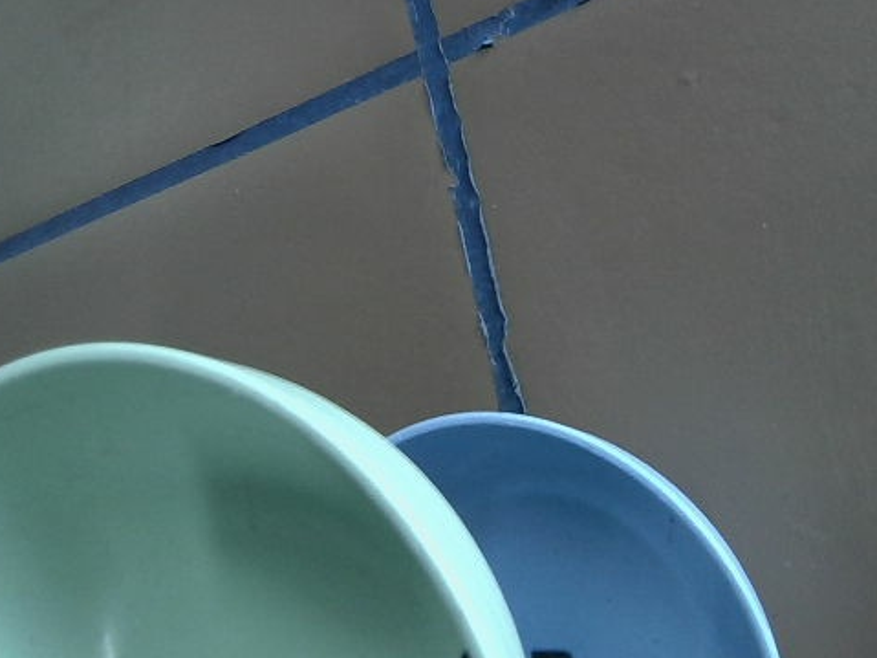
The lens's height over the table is 0.26 m.
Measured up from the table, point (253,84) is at 0.00 m.
